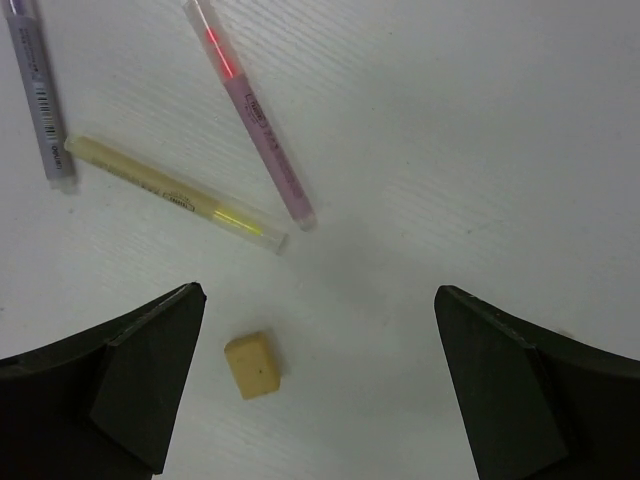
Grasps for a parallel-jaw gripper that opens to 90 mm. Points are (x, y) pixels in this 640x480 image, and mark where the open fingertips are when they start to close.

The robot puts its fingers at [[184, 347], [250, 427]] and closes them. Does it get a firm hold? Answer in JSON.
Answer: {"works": false, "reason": "misses"}

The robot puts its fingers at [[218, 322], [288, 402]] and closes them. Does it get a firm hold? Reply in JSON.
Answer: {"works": true}

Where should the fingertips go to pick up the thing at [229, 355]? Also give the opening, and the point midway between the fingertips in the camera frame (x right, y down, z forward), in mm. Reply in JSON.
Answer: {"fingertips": [[216, 375], [291, 352]], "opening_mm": 46, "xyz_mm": [-36, 72, 225]}

